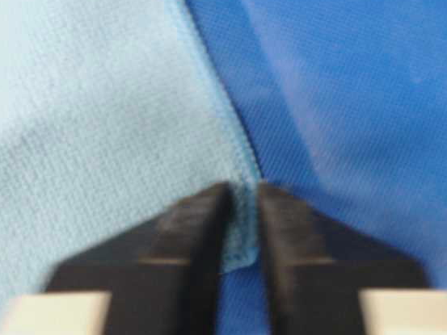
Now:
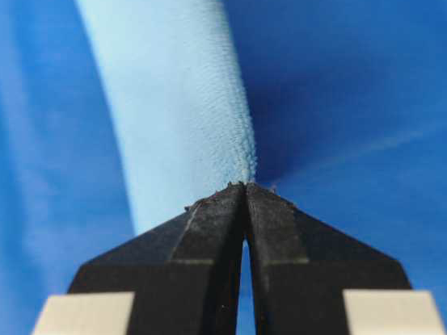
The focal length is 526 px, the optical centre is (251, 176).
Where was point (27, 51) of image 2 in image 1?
out of view
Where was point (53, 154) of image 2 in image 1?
out of view
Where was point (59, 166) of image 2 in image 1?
out of view
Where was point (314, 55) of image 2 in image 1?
out of view
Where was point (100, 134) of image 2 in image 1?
out of view
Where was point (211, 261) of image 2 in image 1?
on the gripper
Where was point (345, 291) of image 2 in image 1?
on the gripper
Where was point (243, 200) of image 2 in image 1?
on the gripper
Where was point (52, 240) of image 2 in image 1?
out of view
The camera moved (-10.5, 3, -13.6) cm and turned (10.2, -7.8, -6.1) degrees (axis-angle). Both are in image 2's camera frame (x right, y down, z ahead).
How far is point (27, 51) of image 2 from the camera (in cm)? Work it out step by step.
In image 1: out of view, so can't triangulate
Depth by eye ~ 32.6 cm
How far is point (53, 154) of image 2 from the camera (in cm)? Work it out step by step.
In image 1: out of view, so can't triangulate
Depth by eye ~ 30.6 cm
